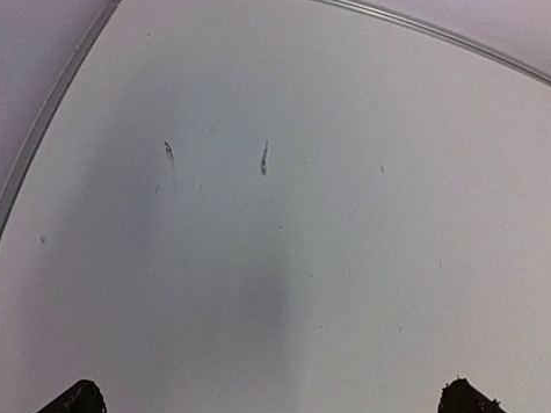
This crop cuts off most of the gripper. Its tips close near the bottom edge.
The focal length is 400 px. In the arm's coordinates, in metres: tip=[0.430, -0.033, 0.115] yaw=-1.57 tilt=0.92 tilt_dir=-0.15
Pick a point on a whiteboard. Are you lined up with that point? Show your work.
Whiteboard: at (297, 212)
Where the gripper would land if it went straight down: (235, 396)
Offset right in the image ≈ 0.034 m
Offset up in the image ≈ 0.110 m
Image right, in the arm's axes = (cos(yaw), sin(yaw)) = (cos(-1.57), sin(-1.57)) = (0.001, -1.000)
Image up, in the arm's axes = (-sin(yaw), cos(yaw)) = (1.000, 0.001)
Move = offset right * image right + offset up * image up = 0.034 * (0.001, -1.000) + 0.110 * (1.000, 0.001) = (0.110, -0.034) m
New position = tip + move = (0.430, -0.033) + (0.110, -0.034) = (0.540, -0.067) m
Distance to move = sqrt(0.110^2 + (-0.034)^2) = 0.115 m
Lined up (within 0.02 m)? 0.115 >= 0.02, so no
